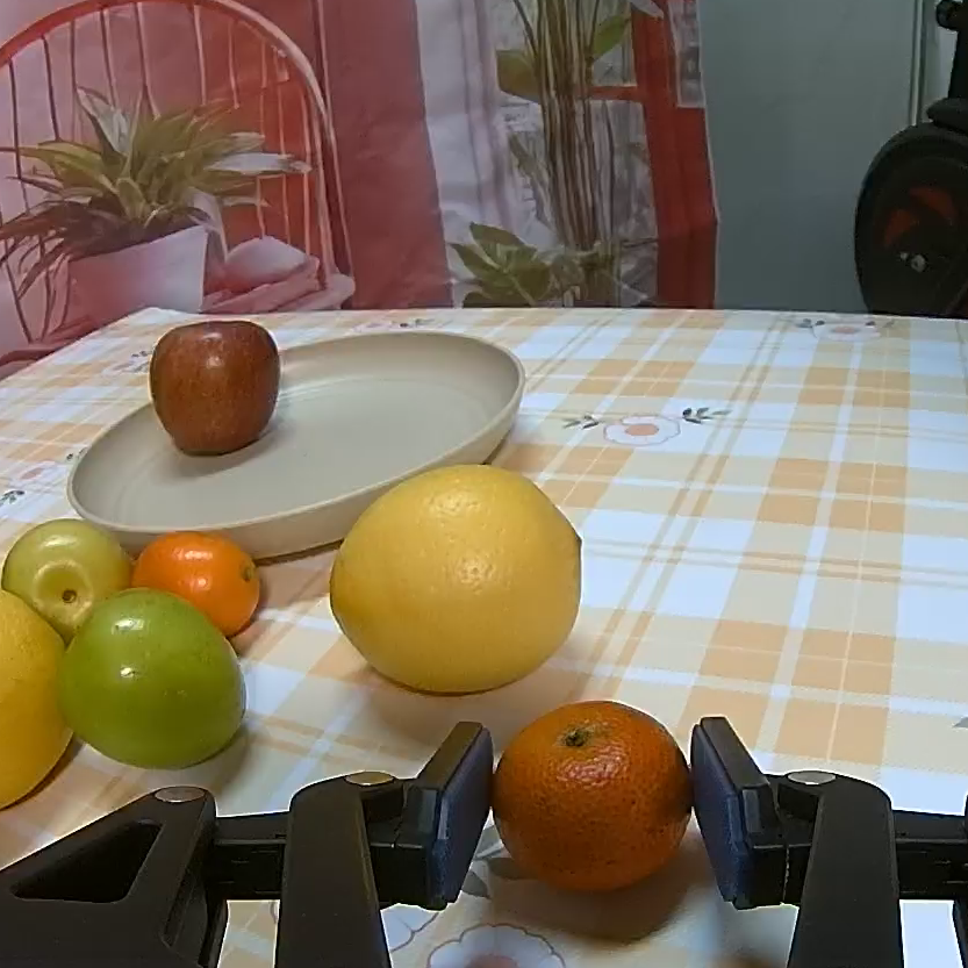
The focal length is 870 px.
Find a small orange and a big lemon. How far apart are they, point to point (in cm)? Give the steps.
Small orange: pixel (588, 796), depth ≈ 13.4 cm
Big lemon: pixel (453, 592), depth ≈ 19.3 cm
Offset across the image ≈ 4.2 cm
Depth offset = 19.3 − 13.4 = 5.9 cm
Distance = √(offset across the image² + depth offset²) = √(4.2² + 5.9²) = 7.2 cm
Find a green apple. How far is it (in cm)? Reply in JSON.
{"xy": [150, 686], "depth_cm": 18.2}
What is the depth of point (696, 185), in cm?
106.4
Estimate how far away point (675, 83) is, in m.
0.990
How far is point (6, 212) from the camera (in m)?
0.630
